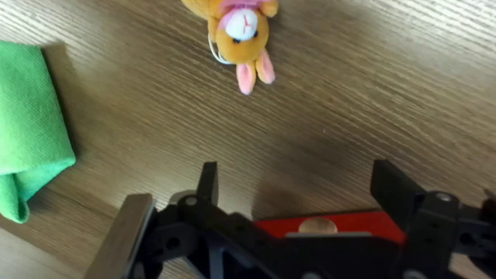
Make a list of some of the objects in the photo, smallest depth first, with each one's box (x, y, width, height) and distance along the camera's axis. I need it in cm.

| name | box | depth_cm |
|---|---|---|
| brown plush bunny | [182, 0, 96, 95] | 17.8 |
| green cloth | [0, 41, 75, 182] | 22.3 |

